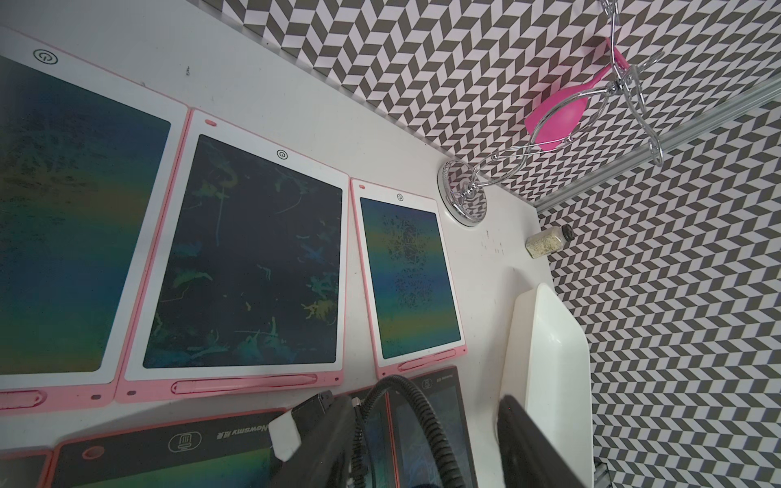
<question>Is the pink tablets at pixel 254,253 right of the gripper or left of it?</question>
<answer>left</answer>
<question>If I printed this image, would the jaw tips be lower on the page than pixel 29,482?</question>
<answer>no</answer>
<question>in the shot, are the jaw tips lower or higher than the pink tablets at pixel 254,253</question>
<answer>lower</answer>
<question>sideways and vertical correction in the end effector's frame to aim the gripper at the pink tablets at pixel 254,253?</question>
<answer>left by 17.8 cm and down by 5.0 cm</answer>
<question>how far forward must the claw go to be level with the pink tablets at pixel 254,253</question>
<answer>22.0 cm</answer>
